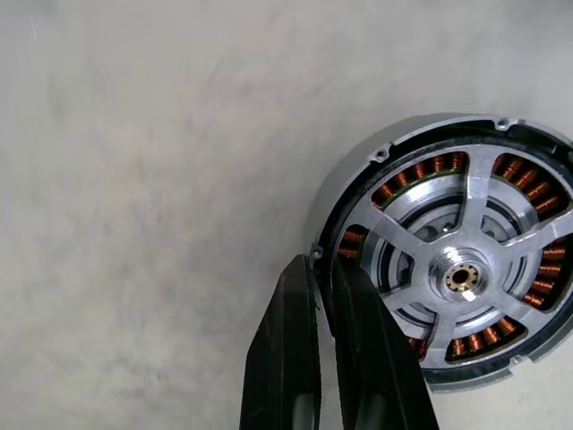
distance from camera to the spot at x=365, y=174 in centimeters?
About 9.5 cm
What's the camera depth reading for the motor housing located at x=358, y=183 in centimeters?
About 9.5 cm
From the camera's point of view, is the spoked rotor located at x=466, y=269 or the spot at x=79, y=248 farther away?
The spot at x=79, y=248
